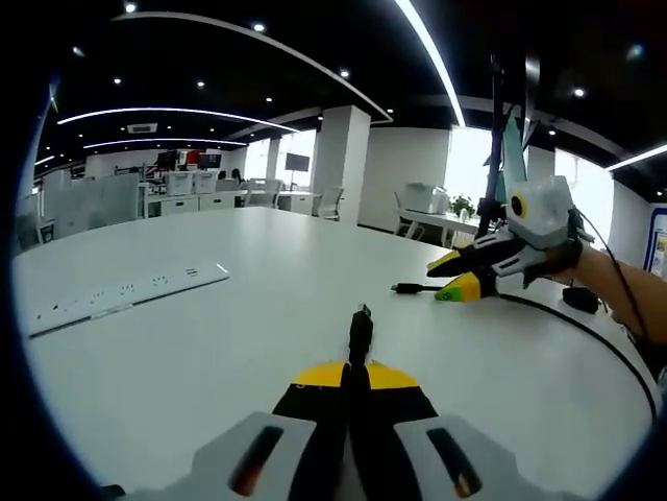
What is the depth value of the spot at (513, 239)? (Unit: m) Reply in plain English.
The distance between the lens and the spot at (513, 239) is 0.212 m.
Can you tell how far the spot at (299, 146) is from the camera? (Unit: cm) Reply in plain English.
Relative to the camera, the spot at (299, 146) sits at a depth of 561.8 cm.
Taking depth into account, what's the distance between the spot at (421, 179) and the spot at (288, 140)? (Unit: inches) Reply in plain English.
The actual distance between the spot at (421, 179) and the spot at (288, 140) is close to 152.7 in.
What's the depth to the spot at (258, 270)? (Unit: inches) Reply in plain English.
The depth of the spot at (258, 270) is 9.9 in.
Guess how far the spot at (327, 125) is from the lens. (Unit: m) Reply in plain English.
The camera sees the spot at (327, 125) at a depth of 3.769 m.
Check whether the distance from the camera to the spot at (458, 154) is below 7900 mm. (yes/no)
yes
